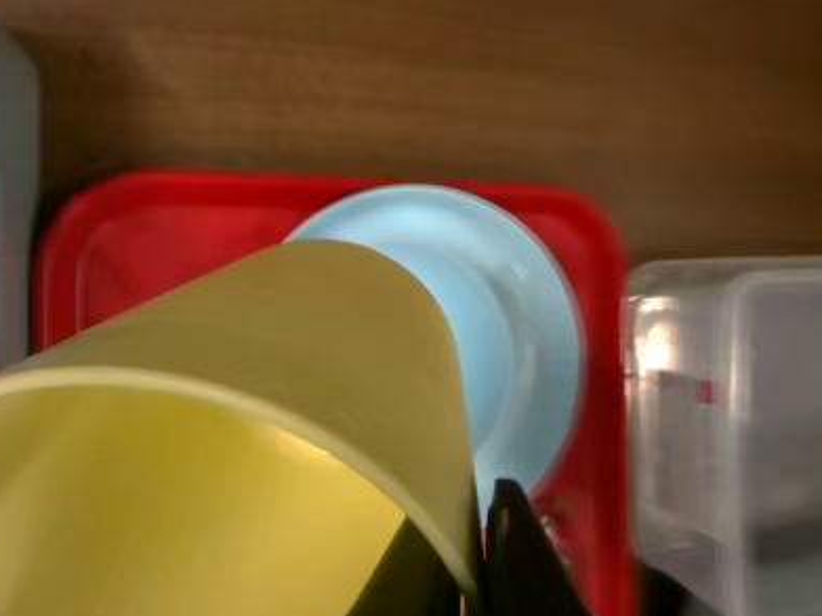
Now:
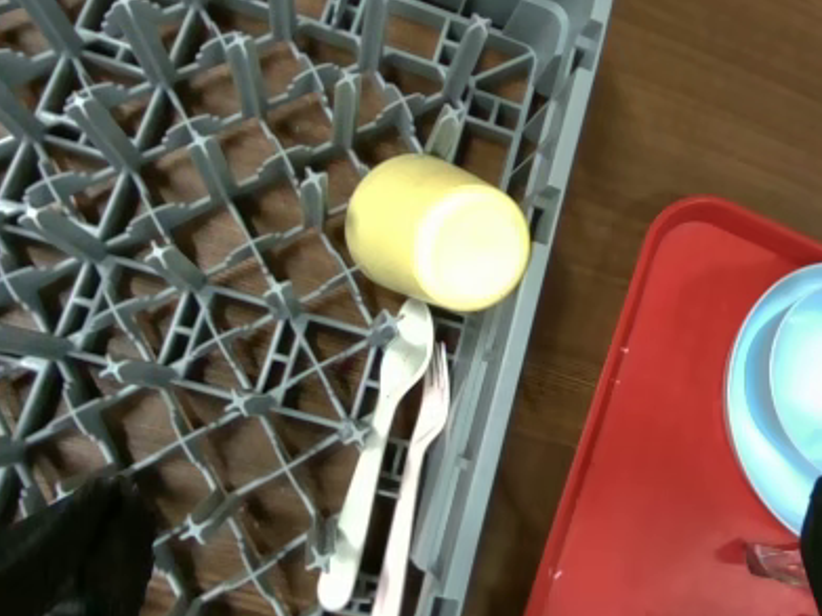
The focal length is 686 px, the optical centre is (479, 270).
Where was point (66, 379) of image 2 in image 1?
out of view
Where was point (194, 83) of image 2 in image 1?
out of view
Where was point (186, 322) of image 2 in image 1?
out of view
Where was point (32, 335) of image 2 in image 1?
out of view
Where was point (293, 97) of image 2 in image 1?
out of view
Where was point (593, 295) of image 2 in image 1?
hidden
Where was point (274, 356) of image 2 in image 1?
out of view
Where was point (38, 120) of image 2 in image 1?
out of view
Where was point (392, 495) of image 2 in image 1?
out of view
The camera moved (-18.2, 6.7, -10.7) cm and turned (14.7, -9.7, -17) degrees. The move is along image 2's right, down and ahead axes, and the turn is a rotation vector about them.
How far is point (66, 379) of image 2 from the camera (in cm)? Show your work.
In image 1: out of view, so can't triangulate
Depth by eye ≈ 34.6 cm
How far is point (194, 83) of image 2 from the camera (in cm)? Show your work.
In image 1: out of view, so can't triangulate
Depth by eye ≈ 39.8 cm
